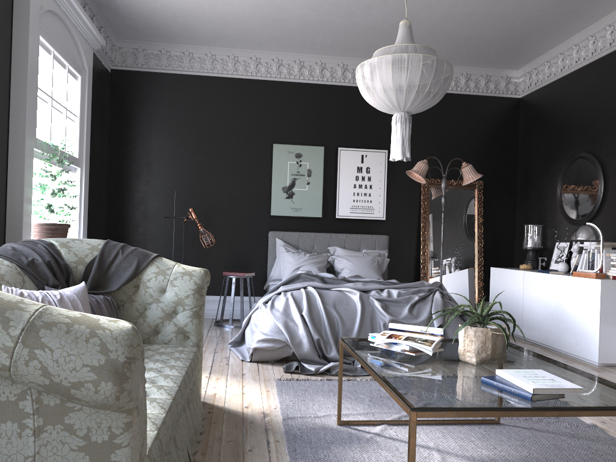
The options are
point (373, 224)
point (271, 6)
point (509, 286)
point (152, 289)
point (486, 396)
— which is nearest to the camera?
point (486, 396)

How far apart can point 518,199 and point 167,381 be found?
701cm

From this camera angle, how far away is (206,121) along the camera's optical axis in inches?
305

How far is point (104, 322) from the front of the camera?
1390 mm

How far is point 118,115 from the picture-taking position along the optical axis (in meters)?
7.60

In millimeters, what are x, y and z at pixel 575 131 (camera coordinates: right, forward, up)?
(3474, 6930, 1432)

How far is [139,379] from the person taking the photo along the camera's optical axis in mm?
1476

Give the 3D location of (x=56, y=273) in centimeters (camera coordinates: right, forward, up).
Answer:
(-156, 331, -20)

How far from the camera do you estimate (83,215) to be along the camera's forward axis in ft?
19.9

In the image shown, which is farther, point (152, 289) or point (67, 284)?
point (152, 289)

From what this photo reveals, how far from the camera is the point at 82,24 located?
5591 millimetres

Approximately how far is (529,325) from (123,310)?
507 cm

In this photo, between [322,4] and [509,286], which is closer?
[322,4]

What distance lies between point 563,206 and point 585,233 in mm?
1536

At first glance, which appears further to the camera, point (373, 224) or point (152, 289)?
point (373, 224)

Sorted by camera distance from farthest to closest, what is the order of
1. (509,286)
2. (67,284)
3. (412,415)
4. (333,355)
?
(509,286) > (333,355) > (67,284) > (412,415)

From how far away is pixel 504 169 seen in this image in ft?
27.3

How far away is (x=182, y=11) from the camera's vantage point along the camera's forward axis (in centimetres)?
649

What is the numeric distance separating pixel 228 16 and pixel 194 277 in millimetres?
4135

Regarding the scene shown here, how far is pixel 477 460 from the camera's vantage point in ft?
9.55

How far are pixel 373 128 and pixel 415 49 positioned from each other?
13.1ft

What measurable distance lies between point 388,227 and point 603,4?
152 inches

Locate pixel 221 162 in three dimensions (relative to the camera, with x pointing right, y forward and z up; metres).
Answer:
(-1.26, 7.78, 1.16)
